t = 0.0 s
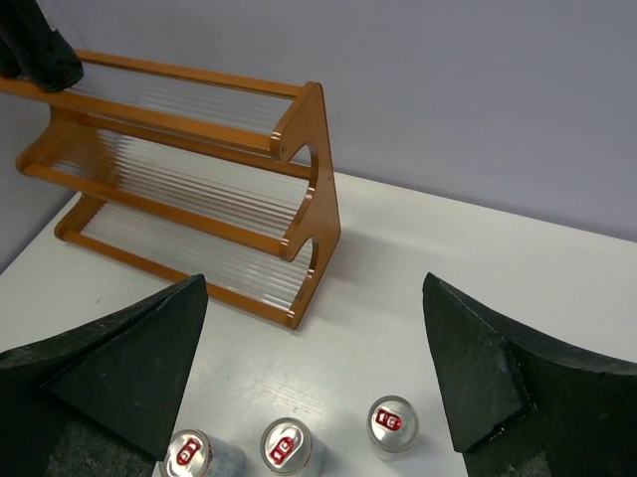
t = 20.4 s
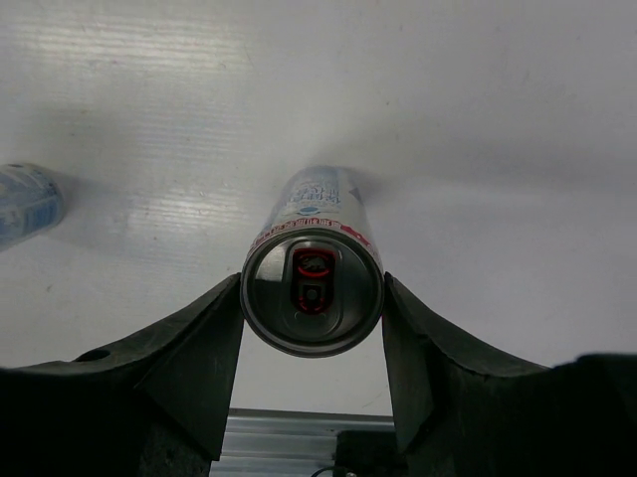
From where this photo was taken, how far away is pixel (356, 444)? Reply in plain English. 35.5 centimeters.
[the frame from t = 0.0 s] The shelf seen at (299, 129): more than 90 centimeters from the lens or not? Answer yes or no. no
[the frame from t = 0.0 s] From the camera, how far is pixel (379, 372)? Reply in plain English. It's 53.9 centimeters away.
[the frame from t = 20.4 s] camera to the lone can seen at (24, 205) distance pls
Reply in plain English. Around 24.9 centimeters.
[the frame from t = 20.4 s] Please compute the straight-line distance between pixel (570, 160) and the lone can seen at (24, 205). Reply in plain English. About 37.9 centimeters apart.
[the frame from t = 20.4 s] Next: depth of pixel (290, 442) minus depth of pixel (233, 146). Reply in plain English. by 8.5 centimeters
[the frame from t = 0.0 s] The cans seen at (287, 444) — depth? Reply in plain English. Roughly 38.2 centimeters from the viewpoint.
